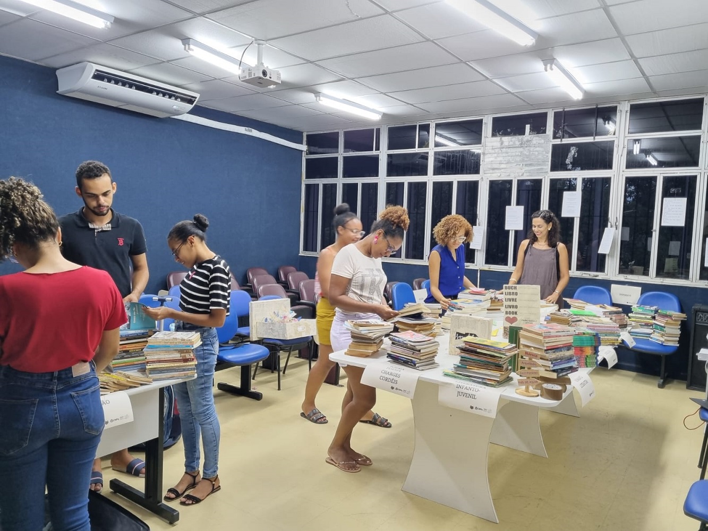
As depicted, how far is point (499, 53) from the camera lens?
4.45 m

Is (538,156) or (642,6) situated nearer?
(642,6)

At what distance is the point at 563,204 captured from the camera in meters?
6.31

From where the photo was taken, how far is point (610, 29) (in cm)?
388

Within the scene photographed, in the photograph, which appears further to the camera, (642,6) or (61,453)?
(642,6)

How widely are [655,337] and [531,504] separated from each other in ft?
11.0

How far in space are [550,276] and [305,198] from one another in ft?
16.5

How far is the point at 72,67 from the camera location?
205 inches

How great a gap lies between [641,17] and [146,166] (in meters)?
5.39

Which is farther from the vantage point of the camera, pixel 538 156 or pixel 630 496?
pixel 538 156

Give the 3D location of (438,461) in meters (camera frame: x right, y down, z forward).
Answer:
(0.47, 1.10, 2.78)

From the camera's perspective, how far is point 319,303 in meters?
3.84

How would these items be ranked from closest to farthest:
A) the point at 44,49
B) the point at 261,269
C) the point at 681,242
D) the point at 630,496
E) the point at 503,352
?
the point at 503,352
the point at 630,496
the point at 44,49
the point at 681,242
the point at 261,269

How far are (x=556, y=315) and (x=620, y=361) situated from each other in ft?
11.9

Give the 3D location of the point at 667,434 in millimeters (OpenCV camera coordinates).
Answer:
(2488, 1343, 3953)

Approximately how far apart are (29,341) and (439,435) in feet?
6.68

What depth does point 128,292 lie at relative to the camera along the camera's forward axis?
2916 mm

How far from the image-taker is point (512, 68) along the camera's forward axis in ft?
15.9

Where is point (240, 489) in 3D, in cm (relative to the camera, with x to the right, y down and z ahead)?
(-66, 130, 289)

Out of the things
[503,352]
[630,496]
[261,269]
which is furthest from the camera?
[261,269]

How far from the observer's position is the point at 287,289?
753 cm

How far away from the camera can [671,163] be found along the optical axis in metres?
5.68

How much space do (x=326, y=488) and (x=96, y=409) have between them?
5.51ft
